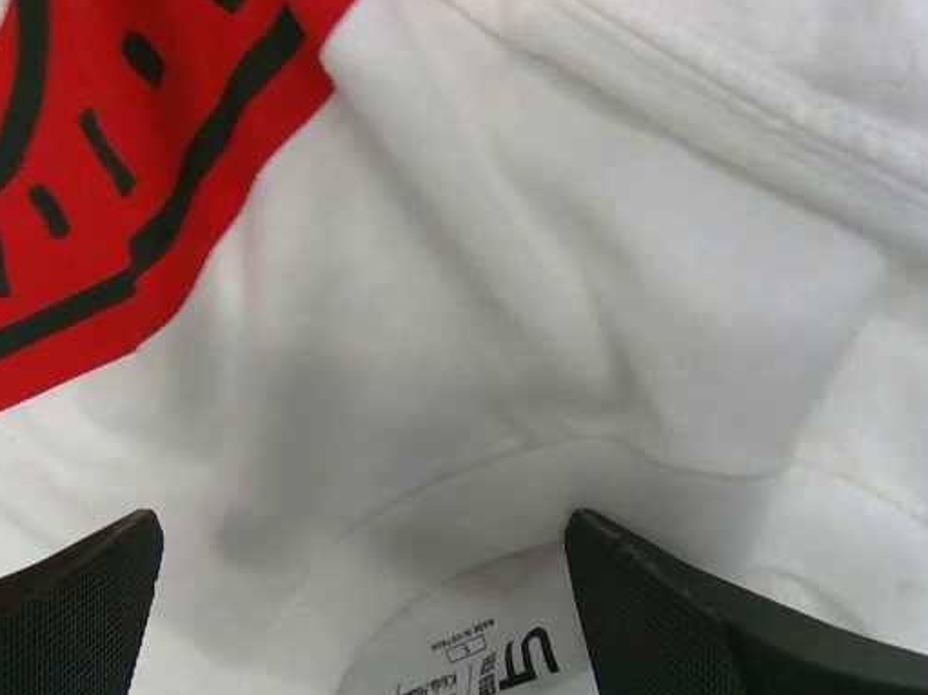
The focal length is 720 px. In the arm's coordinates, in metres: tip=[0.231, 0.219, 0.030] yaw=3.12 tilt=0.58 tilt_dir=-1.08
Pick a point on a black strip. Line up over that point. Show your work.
Black strip: pixel (124, 182)
Where the gripper would land: (385, 495)
Gap right in the image ≈ -0.058 m
Gap up in the image ≈ 0.068 m
Image right, in the arm's axes = (cos(yaw), sin(yaw)) = (cos(3.12), sin(3.12)) = (-1.000, 0.022)
Image up, in the arm's axes = (-sin(yaw), cos(yaw)) = (-0.022, -1.000)
Move = gap right × image right + gap up × image up = -0.058 × (-1.000, 0.022) + 0.068 × (-0.022, -1.000) = (0.057, -0.069) m
New position = tip + move = (0.231, 0.219) + (0.057, -0.069) = (0.288, 0.150) m
Distance to move = √(0.057² + (-0.069)²) = 0.089 m
Lined up to begin with (within 0.02 m)? 0.089 ≥ 0.02, so no
